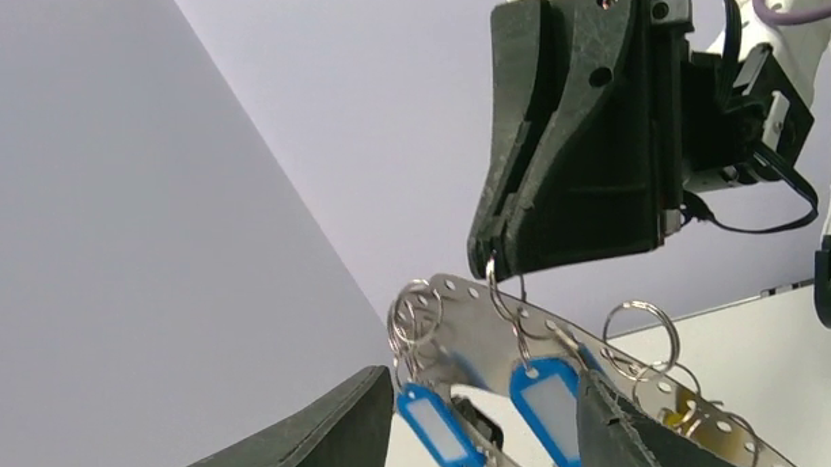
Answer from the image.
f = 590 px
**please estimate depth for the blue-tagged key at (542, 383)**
18 cm

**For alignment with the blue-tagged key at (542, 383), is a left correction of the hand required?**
No

